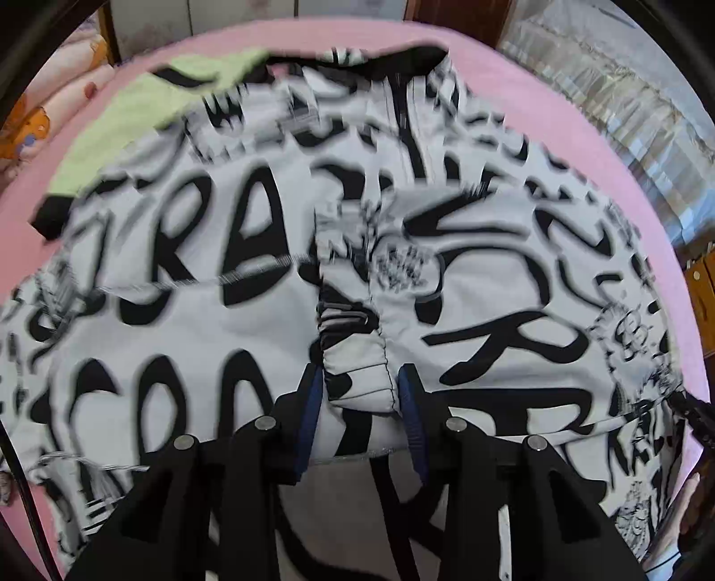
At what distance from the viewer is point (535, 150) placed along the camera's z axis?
247 millimetres

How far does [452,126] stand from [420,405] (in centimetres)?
28.3

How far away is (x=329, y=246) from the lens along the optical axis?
14.7 cm

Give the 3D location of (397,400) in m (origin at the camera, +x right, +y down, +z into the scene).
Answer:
(0.018, 0.042, 0.114)

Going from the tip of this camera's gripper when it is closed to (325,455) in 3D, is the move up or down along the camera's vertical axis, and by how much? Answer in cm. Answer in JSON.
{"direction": "down", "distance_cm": 3.0}

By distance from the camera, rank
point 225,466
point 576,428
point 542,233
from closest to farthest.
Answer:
point 225,466 → point 576,428 → point 542,233

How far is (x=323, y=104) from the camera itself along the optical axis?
0.728ft

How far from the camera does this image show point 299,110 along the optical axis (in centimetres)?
20.8

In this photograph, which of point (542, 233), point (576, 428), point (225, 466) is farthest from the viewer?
point (542, 233)

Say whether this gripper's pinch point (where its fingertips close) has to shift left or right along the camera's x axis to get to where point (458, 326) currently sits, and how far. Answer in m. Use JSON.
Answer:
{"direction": "right", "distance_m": 0.054}

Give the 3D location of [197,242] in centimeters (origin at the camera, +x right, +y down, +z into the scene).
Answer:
(-10.1, -3.9, 15.3)

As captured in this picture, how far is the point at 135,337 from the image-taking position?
0.126 meters

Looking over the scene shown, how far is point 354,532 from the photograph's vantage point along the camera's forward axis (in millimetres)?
93

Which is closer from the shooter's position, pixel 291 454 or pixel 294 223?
pixel 291 454

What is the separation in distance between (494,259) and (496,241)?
17 mm

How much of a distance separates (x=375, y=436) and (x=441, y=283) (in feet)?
0.286

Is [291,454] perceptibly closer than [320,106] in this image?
Yes

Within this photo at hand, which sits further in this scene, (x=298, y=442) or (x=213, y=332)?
(x=213, y=332)

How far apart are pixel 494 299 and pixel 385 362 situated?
0.249 ft

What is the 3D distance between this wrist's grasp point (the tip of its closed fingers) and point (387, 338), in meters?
0.024

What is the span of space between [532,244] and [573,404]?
0.114 metres

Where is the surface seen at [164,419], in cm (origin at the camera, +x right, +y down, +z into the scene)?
(-10.2, 6.1, 11.2)

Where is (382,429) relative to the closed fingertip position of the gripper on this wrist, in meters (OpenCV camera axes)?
(0.012, 0.020, -0.018)

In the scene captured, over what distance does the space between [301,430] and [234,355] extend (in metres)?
0.064

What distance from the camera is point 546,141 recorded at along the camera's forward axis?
32.1 centimetres

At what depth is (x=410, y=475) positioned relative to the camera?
102mm

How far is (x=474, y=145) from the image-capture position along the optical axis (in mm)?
231
